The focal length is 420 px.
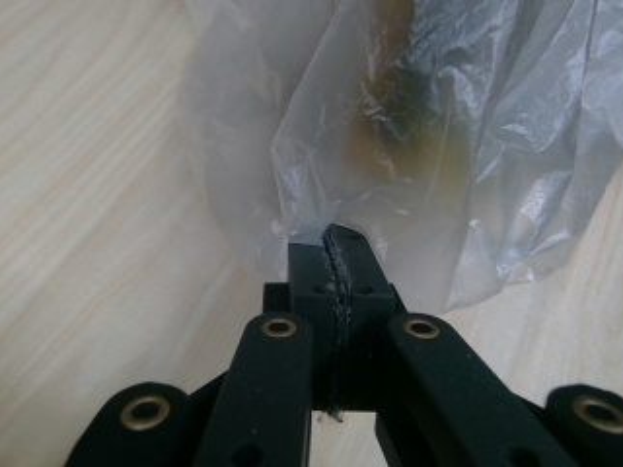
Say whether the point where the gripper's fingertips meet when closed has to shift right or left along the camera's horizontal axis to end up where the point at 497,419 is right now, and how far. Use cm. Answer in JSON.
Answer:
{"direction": "right", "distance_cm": 2.0}

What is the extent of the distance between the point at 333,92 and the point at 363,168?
25 millimetres

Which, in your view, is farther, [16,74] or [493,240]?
[16,74]

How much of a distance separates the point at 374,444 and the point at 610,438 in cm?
11.8

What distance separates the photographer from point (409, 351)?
67 millimetres

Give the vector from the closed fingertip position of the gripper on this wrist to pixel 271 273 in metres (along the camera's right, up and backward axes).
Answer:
(-0.019, -0.009, -0.061)

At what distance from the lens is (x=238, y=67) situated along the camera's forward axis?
0.22m

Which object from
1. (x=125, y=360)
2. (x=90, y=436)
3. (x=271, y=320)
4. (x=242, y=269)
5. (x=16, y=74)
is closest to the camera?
(x=90, y=436)

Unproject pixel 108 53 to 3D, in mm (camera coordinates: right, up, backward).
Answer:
(-110, 98, -222)

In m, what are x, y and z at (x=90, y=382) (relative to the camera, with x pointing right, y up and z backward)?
(-0.084, -0.057, -0.156)

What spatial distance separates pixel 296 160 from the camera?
12.5 cm

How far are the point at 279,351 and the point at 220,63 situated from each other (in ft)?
0.65

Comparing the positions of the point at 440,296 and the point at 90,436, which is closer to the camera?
the point at 90,436

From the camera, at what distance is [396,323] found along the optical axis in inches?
2.98

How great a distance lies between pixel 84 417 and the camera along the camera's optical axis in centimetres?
15.1

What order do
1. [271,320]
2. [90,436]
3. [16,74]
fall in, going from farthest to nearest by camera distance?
[16,74], [271,320], [90,436]

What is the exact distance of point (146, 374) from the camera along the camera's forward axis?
0.16 meters

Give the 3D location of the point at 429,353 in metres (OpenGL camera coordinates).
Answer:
(0.018, -0.019, -0.067)

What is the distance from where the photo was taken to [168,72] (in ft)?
0.72

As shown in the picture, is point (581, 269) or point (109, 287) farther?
point (581, 269)

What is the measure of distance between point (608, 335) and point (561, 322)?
0.066 feet

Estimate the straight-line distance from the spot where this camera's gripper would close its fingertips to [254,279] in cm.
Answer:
7.2

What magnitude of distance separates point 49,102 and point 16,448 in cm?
15.9

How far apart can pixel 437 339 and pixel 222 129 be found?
16.4 cm

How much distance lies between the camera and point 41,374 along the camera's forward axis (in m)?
0.15

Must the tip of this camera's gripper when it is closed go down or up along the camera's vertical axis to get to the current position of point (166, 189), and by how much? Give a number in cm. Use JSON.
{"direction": "up", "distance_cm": 2.8}

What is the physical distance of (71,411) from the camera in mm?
151
